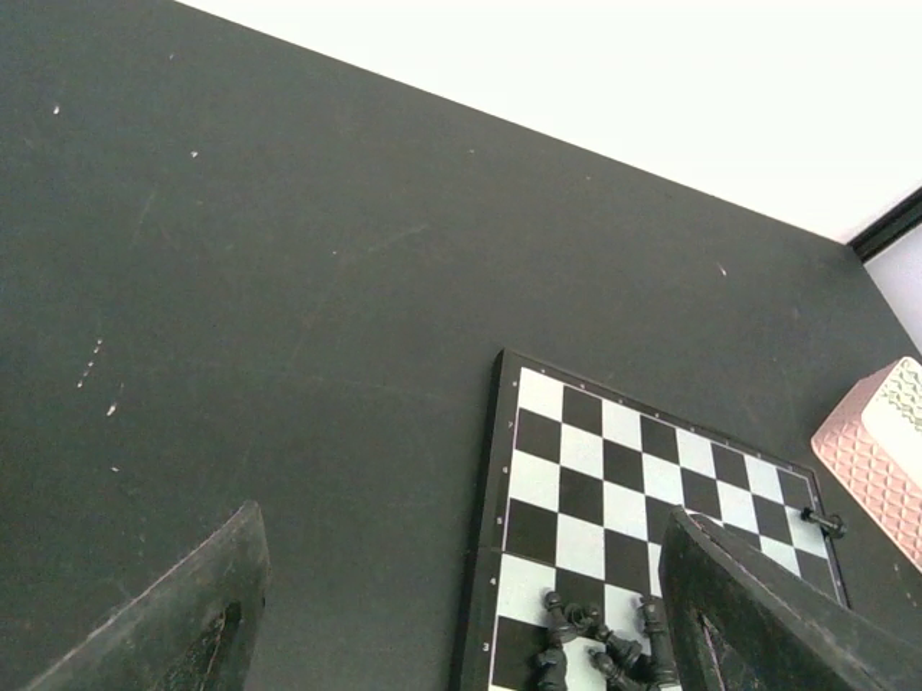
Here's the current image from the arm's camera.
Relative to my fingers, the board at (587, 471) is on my right.
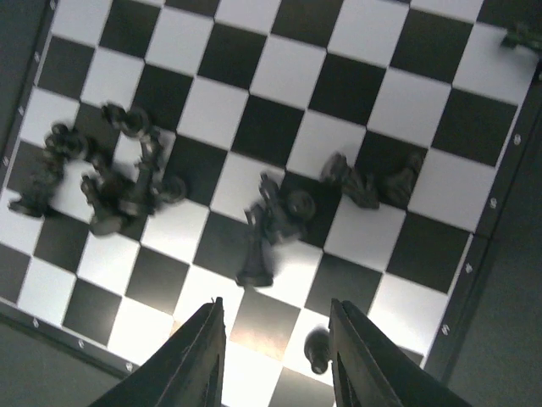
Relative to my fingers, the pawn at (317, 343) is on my right.
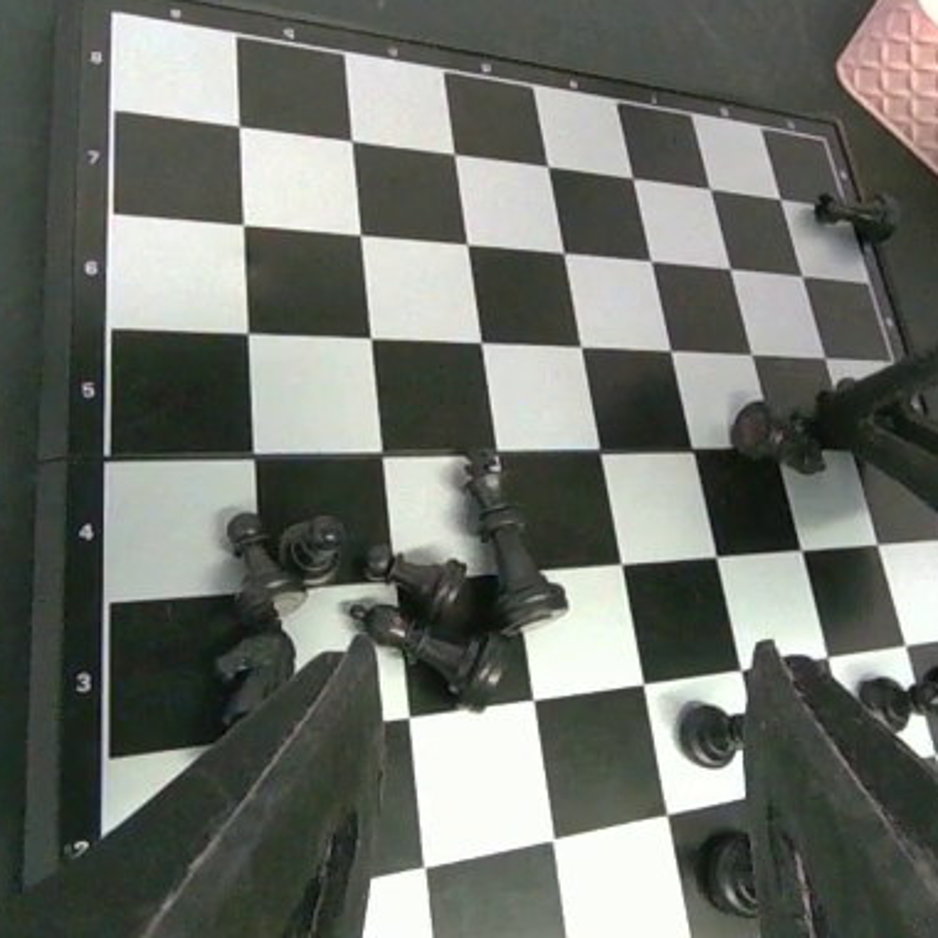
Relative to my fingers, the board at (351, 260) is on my left.
